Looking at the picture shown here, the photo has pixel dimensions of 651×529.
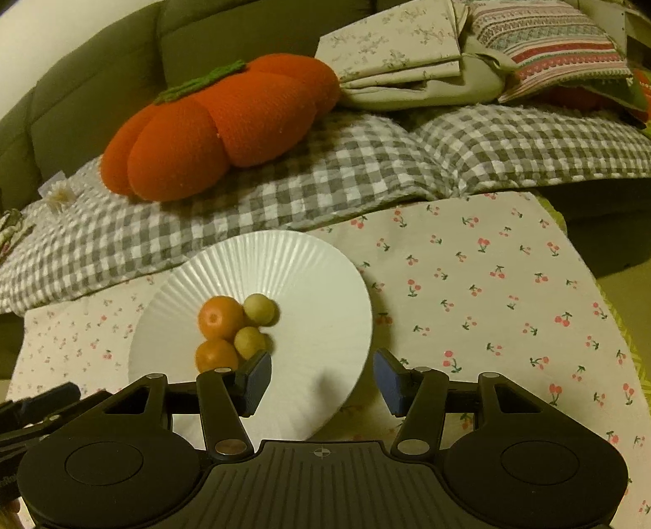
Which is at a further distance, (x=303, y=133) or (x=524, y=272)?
(x=303, y=133)

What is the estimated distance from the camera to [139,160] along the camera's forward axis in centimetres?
30.2

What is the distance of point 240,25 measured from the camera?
597mm

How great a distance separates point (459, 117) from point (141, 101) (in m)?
0.794

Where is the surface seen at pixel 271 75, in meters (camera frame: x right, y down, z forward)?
(-0.063, -0.227, 0.320)

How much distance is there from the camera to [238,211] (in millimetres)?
350

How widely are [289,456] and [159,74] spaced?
958mm

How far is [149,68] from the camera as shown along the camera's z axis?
640 mm

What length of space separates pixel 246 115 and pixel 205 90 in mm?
92

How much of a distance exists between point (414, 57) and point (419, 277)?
0.349m

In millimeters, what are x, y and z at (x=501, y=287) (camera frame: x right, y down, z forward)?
(159, 19, 248)

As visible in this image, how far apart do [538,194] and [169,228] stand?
0.481 m

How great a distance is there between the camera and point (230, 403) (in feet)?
0.244

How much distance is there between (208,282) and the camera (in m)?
0.294

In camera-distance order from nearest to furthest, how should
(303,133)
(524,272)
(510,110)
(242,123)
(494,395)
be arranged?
(494,395) < (524,272) < (242,123) < (303,133) < (510,110)

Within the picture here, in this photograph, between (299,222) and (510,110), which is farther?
(510,110)

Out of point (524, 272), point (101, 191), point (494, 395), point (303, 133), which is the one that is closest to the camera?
point (494, 395)

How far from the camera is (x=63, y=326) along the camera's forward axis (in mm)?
337

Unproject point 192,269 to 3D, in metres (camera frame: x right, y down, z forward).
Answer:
(-0.135, 0.004, 0.296)

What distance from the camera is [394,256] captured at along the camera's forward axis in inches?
11.85

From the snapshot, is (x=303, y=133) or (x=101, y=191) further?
(x=101, y=191)

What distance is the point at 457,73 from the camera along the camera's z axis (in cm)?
36.7

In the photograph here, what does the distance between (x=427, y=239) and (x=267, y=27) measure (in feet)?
2.244
